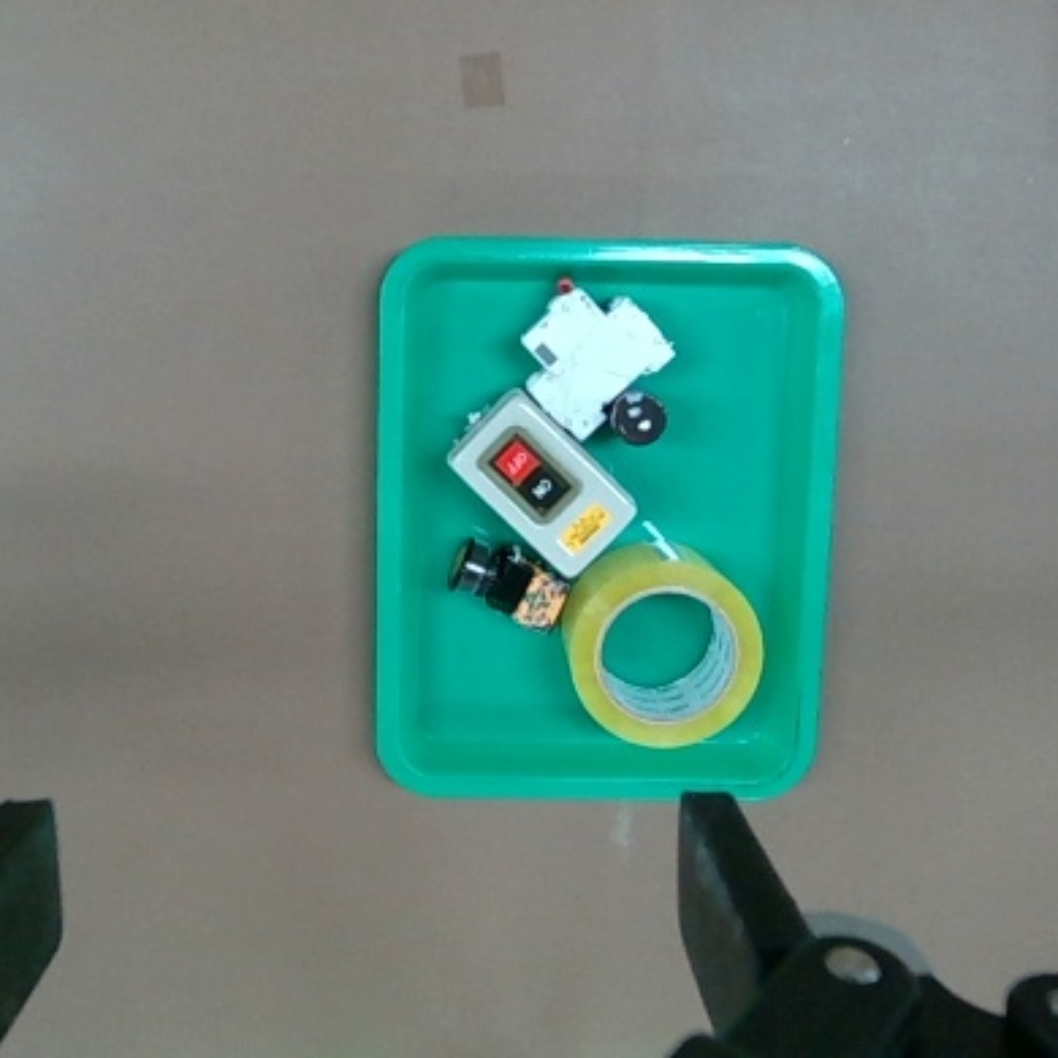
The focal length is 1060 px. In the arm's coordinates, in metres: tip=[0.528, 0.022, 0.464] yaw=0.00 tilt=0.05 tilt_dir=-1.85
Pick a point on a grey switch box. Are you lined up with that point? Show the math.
Grey switch box: at (543, 481)
Where the gripper would land: (434, 415)
Gap right in the picture ≈ 0.061 m
Gap up in the picture ≈ -0.031 m
Picture right, in the arm's axes = (cos(yaw), sin(yaw)) = (cos(0.00), sin(0.00)) = (1.000, 0.000)
Picture up, in the arm's axes = (-sin(yaw), cos(yaw)) = (0.000, 1.000)
Move = gap right * picture right + gap up * picture up = 0.061 * (1.000, 0.000) + (-0.031) * (0.000, 1.000) = (0.061, -0.031) m
New position = tip + move = (0.528, 0.022) + (0.061, -0.031) = (0.589, -0.009) m
Distance to move = sqrt(0.061^2 + (-0.031)^2) = 0.068 m
Lined up (within 0.02 m)? 0.068 >= 0.02, so no
